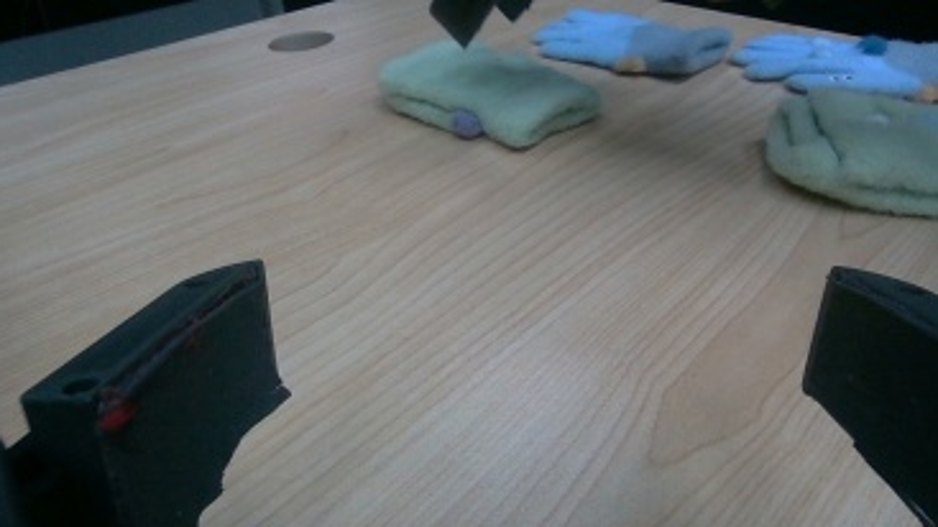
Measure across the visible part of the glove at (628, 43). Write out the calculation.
Actual span ≈ 12.6 cm
Edge pixels: (538, 30), (720, 58)
Apparent span = √((720 − 538)² + (58 − 30)²) = 184 px
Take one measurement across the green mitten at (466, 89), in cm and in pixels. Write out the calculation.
Actual span ≈ 11.5 cm
Edge pixels: (383, 71), (592, 118)
Apparent span = √((592 − 383)² + (118 − 71)²) = 214 px
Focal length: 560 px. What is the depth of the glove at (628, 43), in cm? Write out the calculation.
Distance = focal length × actual span ÷ apparent span = 560 × 12.6 ÷ 184 = 38.3 cm
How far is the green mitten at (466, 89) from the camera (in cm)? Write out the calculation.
Distance = focal length × actual span ÷ apparent span = 560 × 11.5 ÷ 214 = 30.1 cm
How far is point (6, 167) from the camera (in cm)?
28.4
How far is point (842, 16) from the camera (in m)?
0.45
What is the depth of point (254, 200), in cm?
24.5
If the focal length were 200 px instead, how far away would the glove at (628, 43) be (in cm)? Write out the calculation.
Distance = focal length × actual span ÷ apparent span = 200 × 12.6 ÷ 184 = 13.7 cm
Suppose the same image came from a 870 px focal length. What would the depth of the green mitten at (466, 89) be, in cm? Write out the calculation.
Distance = focal length × actual span ÷ apparent span = 870 × 11.5 ÷ 214 = 46.8 cm
